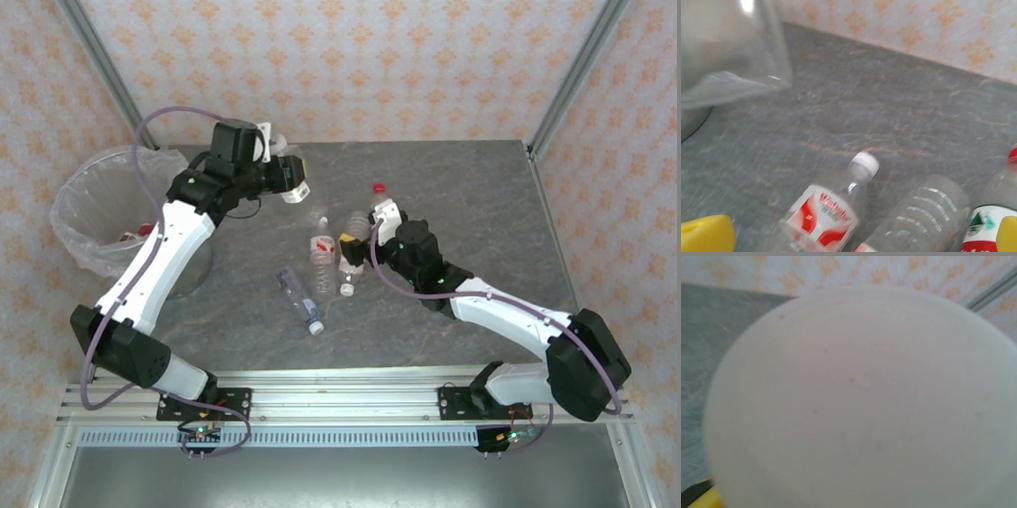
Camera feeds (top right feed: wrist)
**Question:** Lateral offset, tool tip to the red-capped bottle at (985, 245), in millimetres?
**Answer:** 104 mm right.

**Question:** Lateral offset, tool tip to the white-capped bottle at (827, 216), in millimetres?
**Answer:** 35 mm left.

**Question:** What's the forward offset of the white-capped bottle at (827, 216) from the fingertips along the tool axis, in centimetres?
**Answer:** About 11.7 cm.

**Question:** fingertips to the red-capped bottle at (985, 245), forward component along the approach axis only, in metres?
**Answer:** About 0.092 m.

